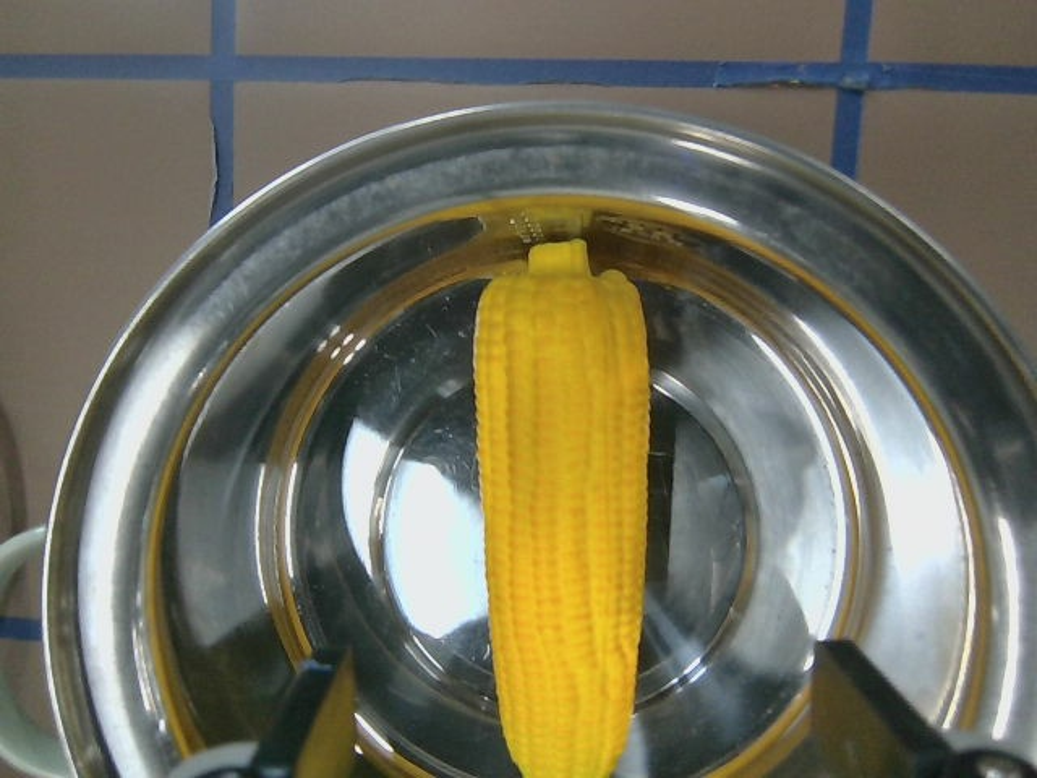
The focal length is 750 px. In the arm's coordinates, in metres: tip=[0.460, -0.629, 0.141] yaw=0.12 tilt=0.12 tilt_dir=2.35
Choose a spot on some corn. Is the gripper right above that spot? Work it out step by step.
Corn: at (559, 331)
Where the gripper would land: (579, 601)
Error right in the picture: about -0.003 m
Error up in the picture: about 0.073 m
Picture right, in the arm's axes = (cos(yaw), sin(yaw)) = (cos(0.12), sin(0.12)) = (0.993, 0.120)
Picture up, in the arm's axes = (-sin(yaw), cos(yaw)) = (-0.120, 0.993)
Move = error right * picture right + error up * picture up = -0.003 * (0.993, 0.120) + 0.073 * (-0.120, 0.993) = (-0.012, 0.072) m
Goal = tip + move = (0.460, -0.629) + (-0.012, 0.072) = (0.448, -0.557) m
Distance to move = sqrt((-0.012)^2 + 0.072^2) = 0.073 m
Lined up (within 0.02 m)? 0.073 >= 0.02, so no
